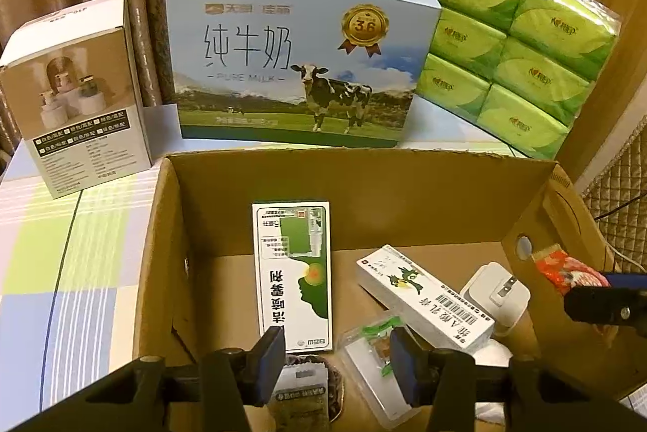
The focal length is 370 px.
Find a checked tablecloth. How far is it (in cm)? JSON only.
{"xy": [49, 252], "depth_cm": 30.1}
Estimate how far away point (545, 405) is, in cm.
6.5
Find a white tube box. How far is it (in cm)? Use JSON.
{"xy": [424, 299], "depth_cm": 28.3}
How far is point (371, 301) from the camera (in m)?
0.331
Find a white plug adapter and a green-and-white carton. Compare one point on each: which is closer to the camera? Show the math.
White plug adapter: at (496, 291), depth ≈ 31.9 cm
Green-and-white carton: at (294, 276), depth ≈ 26.4 cm
Depths: 26.4 < 31.9
Answer: green-and-white carton
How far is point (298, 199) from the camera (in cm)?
28.2
